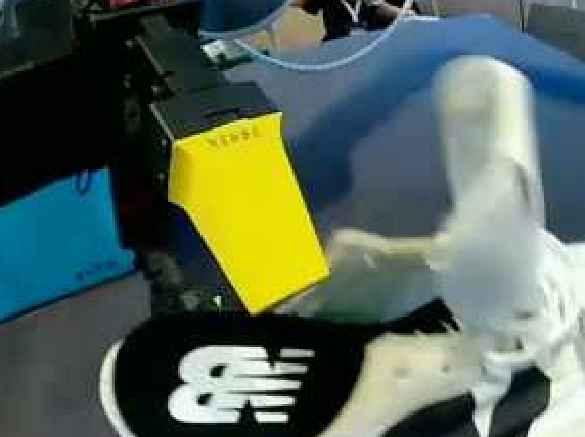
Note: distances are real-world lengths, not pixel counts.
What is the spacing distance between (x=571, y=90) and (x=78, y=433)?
2.168 feet

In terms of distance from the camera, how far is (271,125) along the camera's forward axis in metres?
0.094

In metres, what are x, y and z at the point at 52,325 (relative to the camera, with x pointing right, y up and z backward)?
(-0.249, -0.097, -0.386)

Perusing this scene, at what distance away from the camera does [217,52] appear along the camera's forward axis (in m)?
1.720

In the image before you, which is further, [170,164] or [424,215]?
[424,215]

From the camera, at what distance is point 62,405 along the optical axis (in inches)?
11.64

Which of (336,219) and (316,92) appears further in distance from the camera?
(316,92)

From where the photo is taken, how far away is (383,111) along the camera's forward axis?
0.533 metres

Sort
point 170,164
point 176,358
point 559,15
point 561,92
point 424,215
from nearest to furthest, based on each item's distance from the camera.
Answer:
point 170,164 → point 176,358 → point 424,215 → point 561,92 → point 559,15

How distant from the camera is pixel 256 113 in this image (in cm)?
9.4

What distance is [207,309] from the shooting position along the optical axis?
0.539 ft

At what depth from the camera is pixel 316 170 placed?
1.491ft

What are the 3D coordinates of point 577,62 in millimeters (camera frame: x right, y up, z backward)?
(439, 279, -555)

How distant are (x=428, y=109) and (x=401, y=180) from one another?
16.6 centimetres

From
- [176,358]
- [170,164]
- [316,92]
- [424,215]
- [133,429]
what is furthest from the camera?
[316,92]

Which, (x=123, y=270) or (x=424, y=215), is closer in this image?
(x=424, y=215)

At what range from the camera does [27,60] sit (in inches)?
4.88

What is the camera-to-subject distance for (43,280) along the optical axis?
40.2 cm

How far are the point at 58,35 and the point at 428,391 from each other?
0.183 meters

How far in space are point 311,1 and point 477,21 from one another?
1155 mm

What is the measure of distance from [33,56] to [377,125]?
0.425 m

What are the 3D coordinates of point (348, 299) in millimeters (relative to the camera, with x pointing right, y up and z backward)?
(23, -33, -173)

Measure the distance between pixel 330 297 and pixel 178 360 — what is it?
6.6 centimetres
